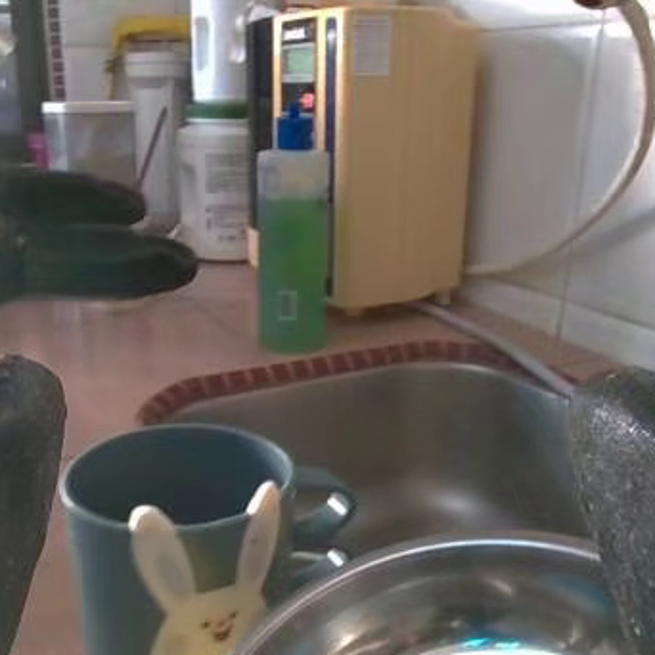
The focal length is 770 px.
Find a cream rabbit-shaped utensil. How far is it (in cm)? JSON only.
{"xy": [209, 621], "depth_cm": 26.2}
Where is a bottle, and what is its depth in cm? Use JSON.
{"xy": [293, 171], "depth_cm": 63.9}
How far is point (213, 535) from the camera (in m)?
0.251
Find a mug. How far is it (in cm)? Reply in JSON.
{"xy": [179, 587], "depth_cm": 25.4}
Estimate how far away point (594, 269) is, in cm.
67.5
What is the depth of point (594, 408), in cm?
9.2
